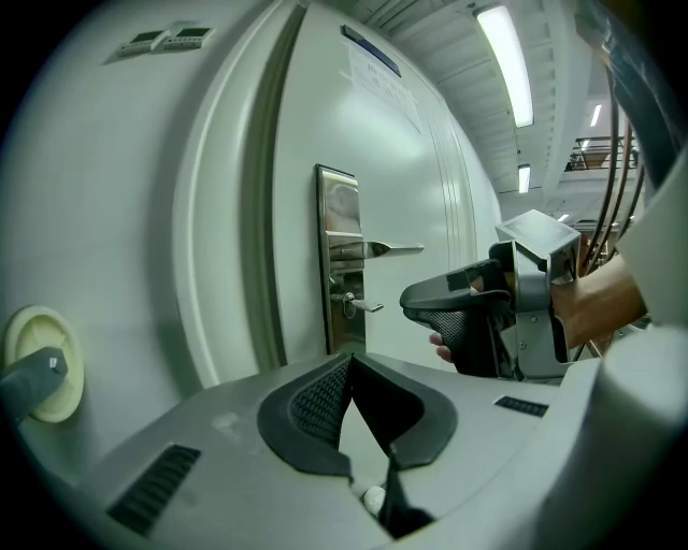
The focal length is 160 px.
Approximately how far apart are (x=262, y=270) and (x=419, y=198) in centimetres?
40.2

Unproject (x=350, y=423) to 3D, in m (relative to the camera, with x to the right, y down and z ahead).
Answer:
(0.008, 0.294, 0.252)

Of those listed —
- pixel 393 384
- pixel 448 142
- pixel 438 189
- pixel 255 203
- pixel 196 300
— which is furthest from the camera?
pixel 448 142

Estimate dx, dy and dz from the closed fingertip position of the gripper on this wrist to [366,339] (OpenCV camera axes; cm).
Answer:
(2.5, 6.0, 15.7)

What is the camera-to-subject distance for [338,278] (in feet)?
0.719

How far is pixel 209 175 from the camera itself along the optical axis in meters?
0.134

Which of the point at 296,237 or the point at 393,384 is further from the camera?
the point at 296,237

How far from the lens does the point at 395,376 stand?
0.073 m

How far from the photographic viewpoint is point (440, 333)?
15.4 cm

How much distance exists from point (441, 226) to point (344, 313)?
446 millimetres

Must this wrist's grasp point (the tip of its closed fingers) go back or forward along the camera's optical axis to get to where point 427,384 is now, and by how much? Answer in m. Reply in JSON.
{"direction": "back", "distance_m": 0.046}

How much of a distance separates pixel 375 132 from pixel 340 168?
0.160 meters

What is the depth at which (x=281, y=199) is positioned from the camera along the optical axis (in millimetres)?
178

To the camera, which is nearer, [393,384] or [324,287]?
[393,384]

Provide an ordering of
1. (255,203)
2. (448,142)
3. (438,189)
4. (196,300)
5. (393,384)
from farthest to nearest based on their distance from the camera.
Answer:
1. (448,142)
2. (438,189)
3. (255,203)
4. (196,300)
5. (393,384)

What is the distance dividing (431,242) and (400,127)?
0.332 metres

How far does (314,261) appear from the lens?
208mm

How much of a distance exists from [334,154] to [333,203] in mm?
90

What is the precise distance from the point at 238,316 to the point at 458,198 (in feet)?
2.855

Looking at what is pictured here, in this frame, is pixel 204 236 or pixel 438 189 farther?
pixel 438 189

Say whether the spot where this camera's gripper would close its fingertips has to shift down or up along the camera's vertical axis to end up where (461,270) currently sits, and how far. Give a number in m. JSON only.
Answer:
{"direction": "up", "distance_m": 0.058}

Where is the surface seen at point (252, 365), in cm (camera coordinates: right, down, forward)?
(-11.8, 11.4, 17.0)

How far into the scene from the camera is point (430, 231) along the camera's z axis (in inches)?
16.39

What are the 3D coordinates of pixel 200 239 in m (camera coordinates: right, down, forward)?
(-0.156, -0.038, 0.137)

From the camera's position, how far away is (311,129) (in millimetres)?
192

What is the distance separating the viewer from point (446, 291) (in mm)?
141

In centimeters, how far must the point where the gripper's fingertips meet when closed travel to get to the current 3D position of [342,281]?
12.2
